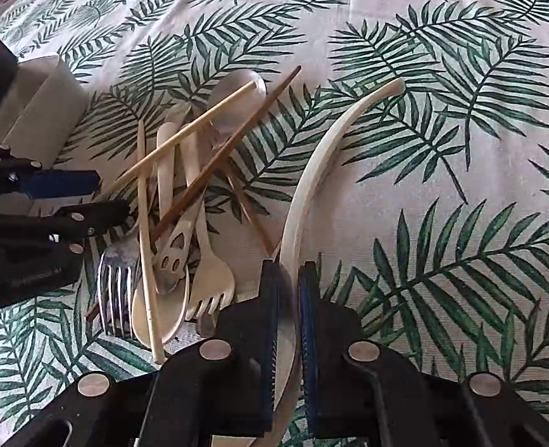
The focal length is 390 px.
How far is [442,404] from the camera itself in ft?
0.237

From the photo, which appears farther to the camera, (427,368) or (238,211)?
(238,211)

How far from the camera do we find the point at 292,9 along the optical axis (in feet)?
1.049

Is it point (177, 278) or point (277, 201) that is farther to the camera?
point (277, 201)

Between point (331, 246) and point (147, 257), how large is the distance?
0.321 feet

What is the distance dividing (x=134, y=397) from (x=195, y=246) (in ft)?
0.456

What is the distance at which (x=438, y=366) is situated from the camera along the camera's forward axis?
0.519 feet

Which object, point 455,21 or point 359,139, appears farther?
point 455,21

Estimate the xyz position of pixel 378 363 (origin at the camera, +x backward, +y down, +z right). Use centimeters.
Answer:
(-8.0, 3.1, 2.2)

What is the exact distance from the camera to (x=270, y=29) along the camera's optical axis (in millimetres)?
313

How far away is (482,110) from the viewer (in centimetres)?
21.8

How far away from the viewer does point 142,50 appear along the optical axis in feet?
1.141

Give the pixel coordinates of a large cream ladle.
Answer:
(328, 156)

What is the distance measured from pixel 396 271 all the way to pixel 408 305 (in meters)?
0.019

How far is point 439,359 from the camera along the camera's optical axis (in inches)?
6.27

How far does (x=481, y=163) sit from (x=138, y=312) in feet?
0.671

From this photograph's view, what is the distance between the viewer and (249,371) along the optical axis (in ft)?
0.265

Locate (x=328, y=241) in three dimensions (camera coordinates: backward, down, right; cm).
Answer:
(-20.2, 0.9, 2.8)
